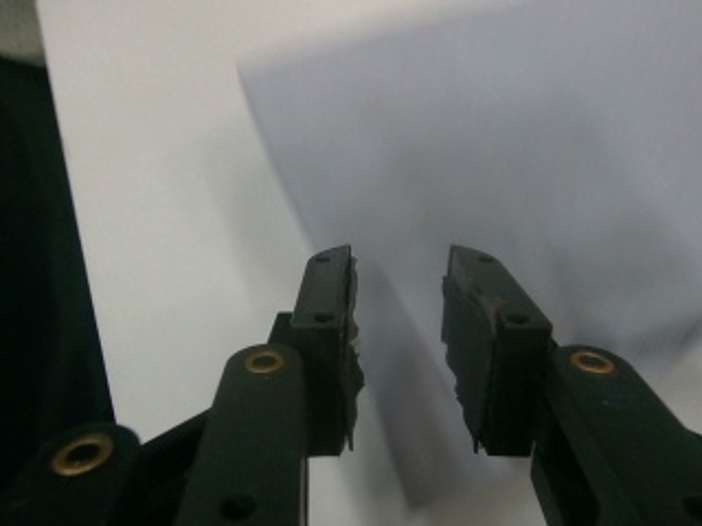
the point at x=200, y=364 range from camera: 0.145 m.
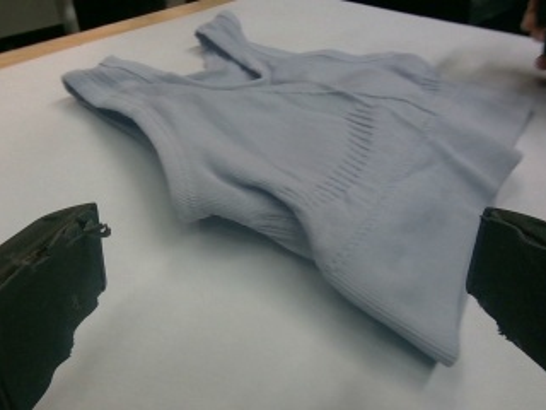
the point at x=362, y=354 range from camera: 0.158 m.
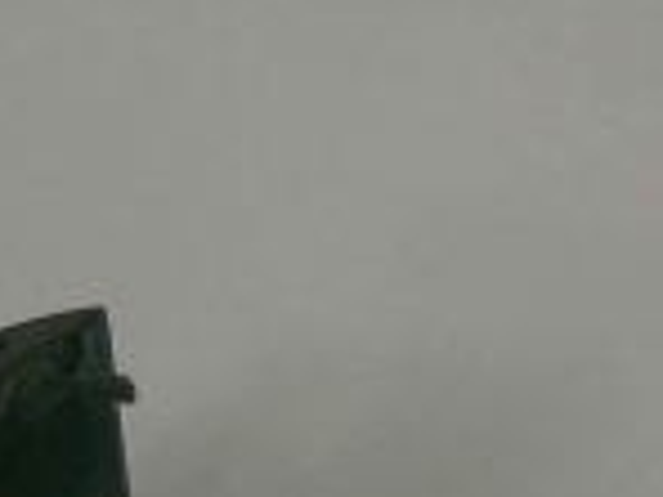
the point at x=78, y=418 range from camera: 0.086 m.
